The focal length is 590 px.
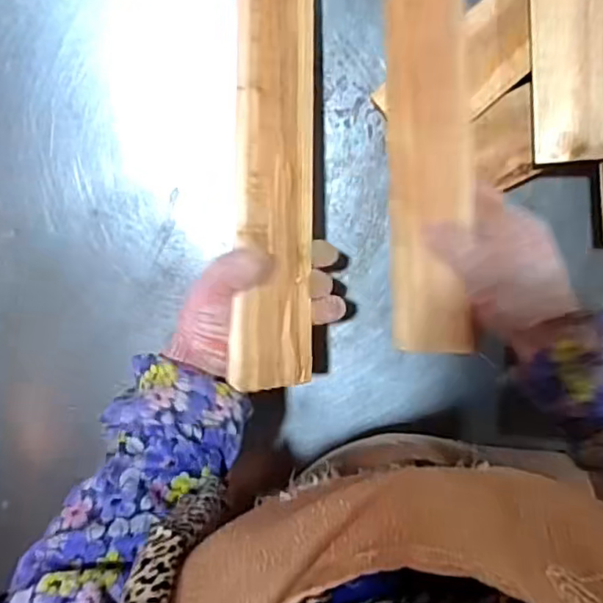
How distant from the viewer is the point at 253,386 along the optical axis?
0.446 m

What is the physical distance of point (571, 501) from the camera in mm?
289

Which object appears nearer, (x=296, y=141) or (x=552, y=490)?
(x=552, y=490)

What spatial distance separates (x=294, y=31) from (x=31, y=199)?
304 mm

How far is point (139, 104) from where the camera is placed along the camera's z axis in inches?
22.33

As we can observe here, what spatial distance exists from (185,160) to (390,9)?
0.789 feet

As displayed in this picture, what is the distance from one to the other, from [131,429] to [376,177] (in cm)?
32.0

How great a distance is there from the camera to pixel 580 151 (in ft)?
1.576

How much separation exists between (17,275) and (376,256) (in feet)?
1.154

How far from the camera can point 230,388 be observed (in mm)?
437

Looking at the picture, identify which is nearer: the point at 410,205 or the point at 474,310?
the point at 474,310

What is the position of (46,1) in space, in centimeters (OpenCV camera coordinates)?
(-23.9, -28.6, 54.1)

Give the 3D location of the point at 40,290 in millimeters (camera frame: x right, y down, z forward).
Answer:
(-254, -15, 588)

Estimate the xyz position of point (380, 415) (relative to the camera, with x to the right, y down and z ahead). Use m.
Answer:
(0.083, 0.111, 0.604)

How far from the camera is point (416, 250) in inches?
18.68

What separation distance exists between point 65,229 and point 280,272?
0.806ft

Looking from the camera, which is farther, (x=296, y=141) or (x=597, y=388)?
(x=296, y=141)

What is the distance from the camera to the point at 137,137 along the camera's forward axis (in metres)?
0.571

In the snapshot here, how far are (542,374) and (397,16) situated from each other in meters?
0.314

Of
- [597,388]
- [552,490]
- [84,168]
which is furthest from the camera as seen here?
[84,168]

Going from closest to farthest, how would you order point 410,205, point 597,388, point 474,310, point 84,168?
point 597,388
point 474,310
point 410,205
point 84,168

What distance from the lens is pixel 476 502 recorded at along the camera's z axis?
0.903 feet

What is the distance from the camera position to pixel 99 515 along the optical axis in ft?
1.341
